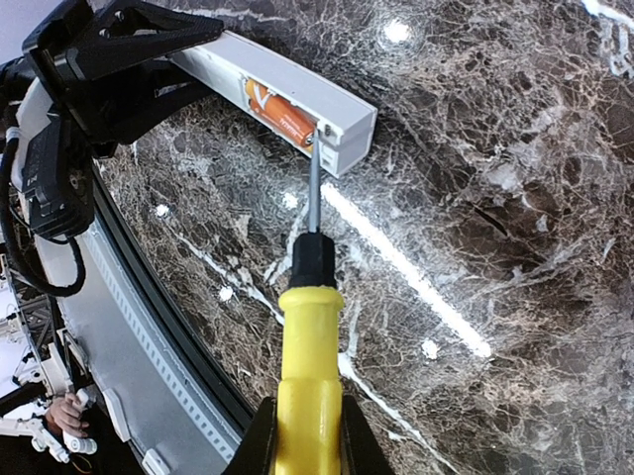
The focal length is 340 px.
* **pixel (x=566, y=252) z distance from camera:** 10.8 cm.
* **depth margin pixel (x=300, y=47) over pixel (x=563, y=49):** 6.7 cm.
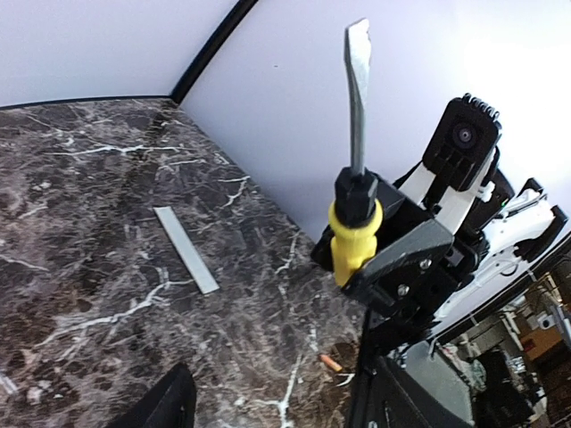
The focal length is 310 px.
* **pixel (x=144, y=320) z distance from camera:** 30.6 cm.
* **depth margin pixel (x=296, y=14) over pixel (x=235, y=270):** 16.6 cm.
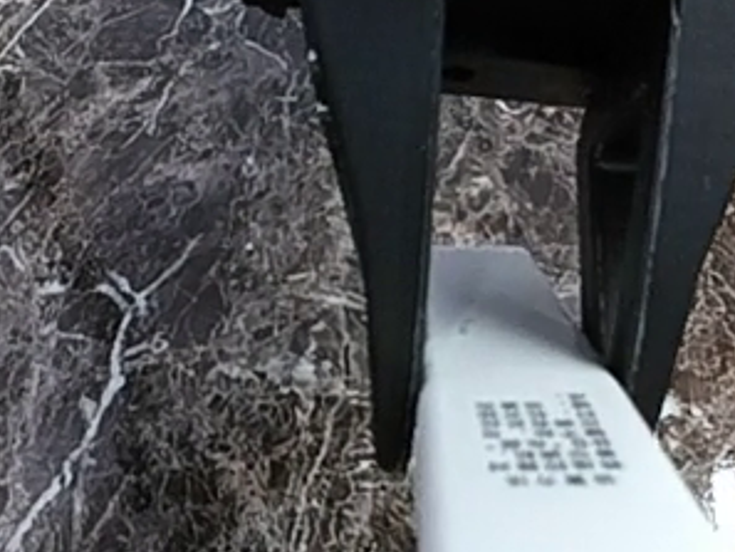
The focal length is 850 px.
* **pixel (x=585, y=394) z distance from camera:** 10.8 cm.
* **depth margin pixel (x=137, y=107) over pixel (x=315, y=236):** 7.3 cm.
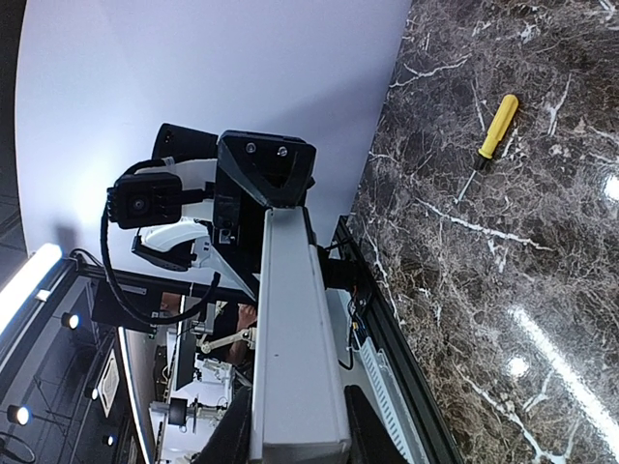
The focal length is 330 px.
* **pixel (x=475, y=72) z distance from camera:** 38.3 cm.
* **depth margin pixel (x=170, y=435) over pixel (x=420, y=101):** 241.4 cm.
